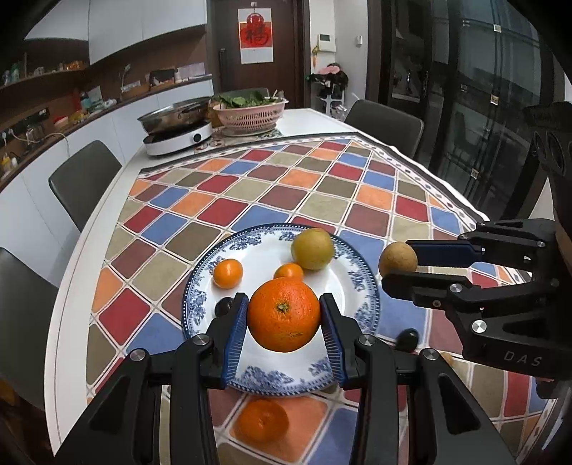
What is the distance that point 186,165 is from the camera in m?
0.511

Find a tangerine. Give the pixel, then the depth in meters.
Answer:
(262,420), 0.123 meters

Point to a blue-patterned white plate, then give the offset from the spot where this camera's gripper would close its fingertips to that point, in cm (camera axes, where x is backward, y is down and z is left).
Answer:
[262,250], offset (-15.2, -2.5, 2.6)

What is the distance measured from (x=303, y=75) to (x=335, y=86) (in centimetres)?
39.2

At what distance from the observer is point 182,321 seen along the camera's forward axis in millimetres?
203

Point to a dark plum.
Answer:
(223, 306)

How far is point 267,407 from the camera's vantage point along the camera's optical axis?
134mm

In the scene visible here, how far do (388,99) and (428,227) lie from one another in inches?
70.77

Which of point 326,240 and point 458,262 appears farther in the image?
point 326,240

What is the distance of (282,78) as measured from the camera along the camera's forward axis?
182.0cm

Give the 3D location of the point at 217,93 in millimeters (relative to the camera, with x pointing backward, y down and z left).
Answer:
(-1517, -1295, 574)

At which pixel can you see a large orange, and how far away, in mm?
(284, 315), 96 mm

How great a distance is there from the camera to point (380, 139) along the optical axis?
0.655 metres

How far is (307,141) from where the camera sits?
594mm

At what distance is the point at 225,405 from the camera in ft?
0.509

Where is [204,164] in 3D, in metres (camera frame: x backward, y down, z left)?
(-0.504, -0.197, 0.199)

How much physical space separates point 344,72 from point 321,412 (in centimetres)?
236.7

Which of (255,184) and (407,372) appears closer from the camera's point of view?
(407,372)

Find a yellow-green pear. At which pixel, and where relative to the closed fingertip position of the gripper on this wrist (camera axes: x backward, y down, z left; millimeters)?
[312,248], offset (-104, -29, -32)

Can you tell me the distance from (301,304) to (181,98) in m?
1.875

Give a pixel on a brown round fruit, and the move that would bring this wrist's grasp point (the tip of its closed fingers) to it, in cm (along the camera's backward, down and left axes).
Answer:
(397, 263), offset (1.2, -2.3, -6.8)

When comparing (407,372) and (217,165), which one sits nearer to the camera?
(407,372)

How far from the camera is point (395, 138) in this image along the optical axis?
61.2 centimetres
